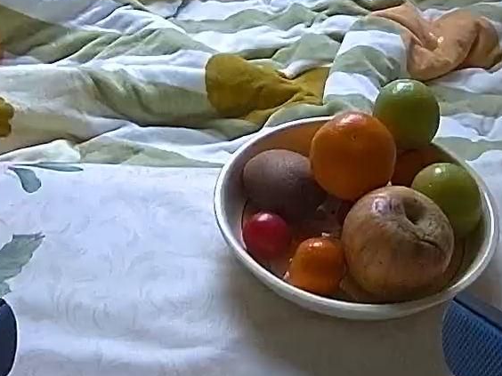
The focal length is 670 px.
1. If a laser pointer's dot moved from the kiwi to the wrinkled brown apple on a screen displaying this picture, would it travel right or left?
right
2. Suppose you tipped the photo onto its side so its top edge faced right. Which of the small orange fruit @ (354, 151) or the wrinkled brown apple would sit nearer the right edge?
the small orange fruit
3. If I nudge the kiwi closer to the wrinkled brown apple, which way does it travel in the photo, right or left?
right
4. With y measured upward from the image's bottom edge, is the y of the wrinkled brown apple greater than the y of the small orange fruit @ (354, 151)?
no
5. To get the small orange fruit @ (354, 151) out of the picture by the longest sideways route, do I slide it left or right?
left
